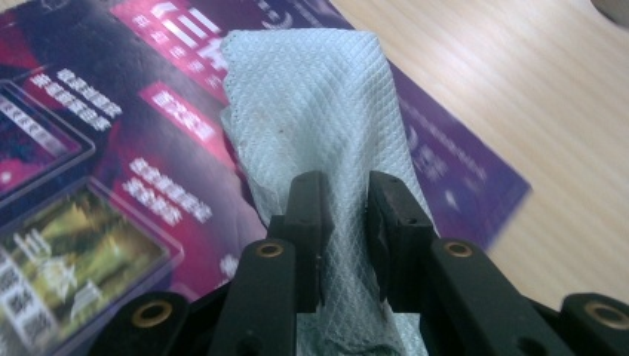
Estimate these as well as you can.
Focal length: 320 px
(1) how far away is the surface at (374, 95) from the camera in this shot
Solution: ~10.0 centimetres
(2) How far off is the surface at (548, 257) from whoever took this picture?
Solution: ~13.6 centimetres
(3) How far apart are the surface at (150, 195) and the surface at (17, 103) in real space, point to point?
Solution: ~5.7 centimetres
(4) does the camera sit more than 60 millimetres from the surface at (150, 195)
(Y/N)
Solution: Y
